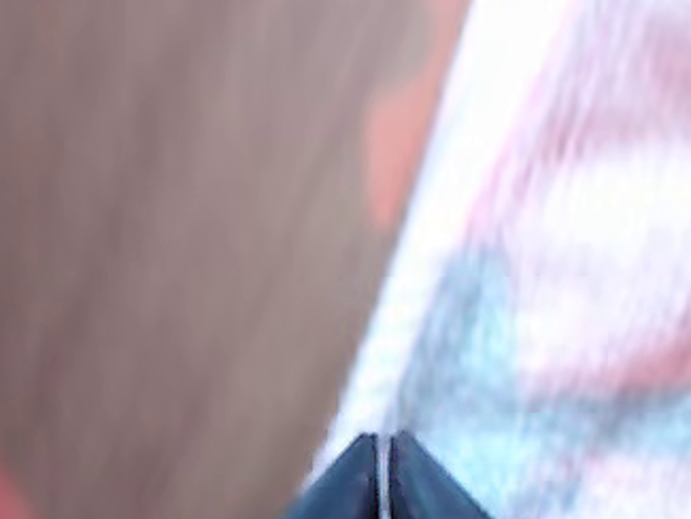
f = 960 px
1. the depth at the point at column 483, row 101 in centimetres? Roughly is fine.
Close to 19 cm.
2. Depth reading at the point at column 37, row 213 in centimetres? Roughly is fine.
Its depth is about 20 cm.
3. How far does the point at column 37, row 213 sit from the point at column 258, row 375 in centimetres? Roughly is fine.
Around 6 cm, point to point.
4. Measured from the camera, is the point at column 564, row 273 farther than the point at column 432, row 500? True or false?
True
5. Give me the direct distance from the point at column 364, row 149 to the point at column 564, row 273. Measure in centimetres. Roughly is fine.
Looks like 5 cm.
